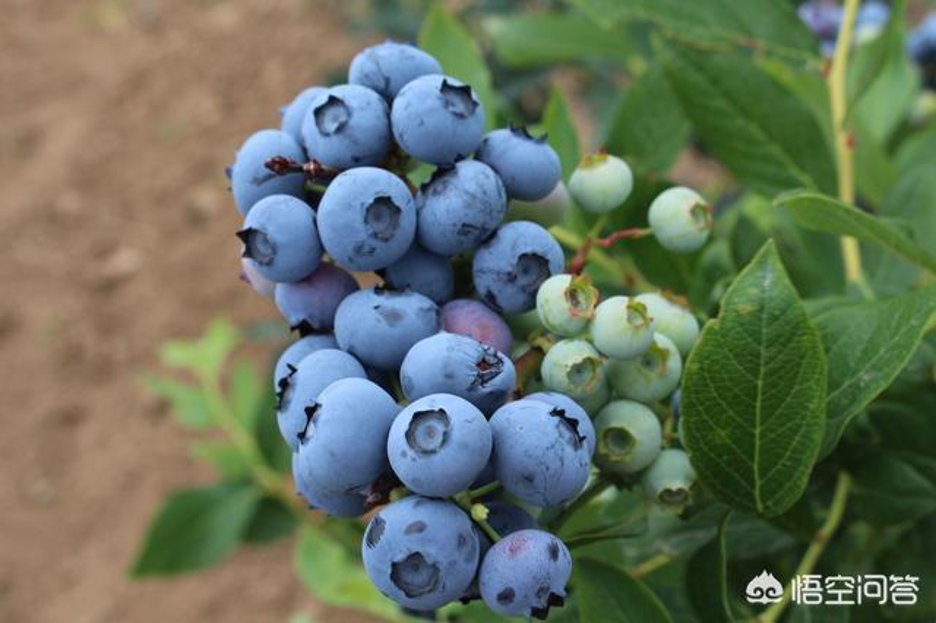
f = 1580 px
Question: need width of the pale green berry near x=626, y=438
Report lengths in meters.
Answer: about 0.010 meters

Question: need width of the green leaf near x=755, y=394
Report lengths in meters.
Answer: about 0.020 meters

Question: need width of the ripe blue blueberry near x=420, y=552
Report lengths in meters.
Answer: about 0.016 meters

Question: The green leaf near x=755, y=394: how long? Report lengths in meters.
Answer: about 0.040 meters

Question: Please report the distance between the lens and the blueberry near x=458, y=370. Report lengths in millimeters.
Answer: about 217 millimeters

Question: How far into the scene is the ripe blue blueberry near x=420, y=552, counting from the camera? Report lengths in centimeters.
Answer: about 21.1 centimeters

